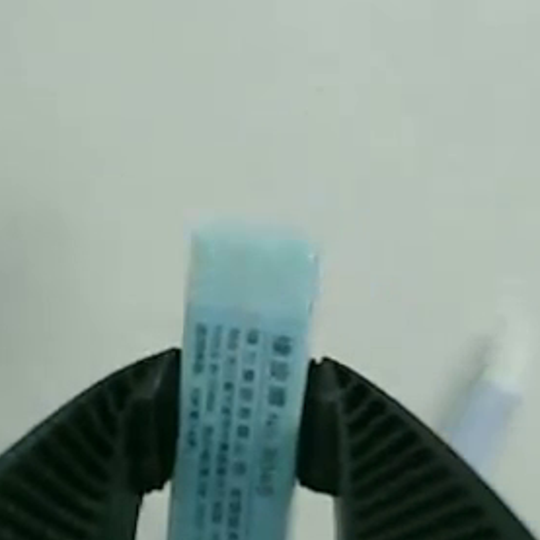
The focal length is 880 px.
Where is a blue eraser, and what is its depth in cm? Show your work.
Location: (236, 496)
Endpoints: (178, 452), (295, 464)
Apparent size = √((295 - 178)² + (464 - 452)²) = 118 px
Actual size ≈ 1.8 cm
Depth = focal length × actual size / apparent size = 880 × 1.8 / 118 = 13.4 cm
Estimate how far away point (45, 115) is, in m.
0.24
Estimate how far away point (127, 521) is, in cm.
10.7
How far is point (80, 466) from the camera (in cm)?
10.6
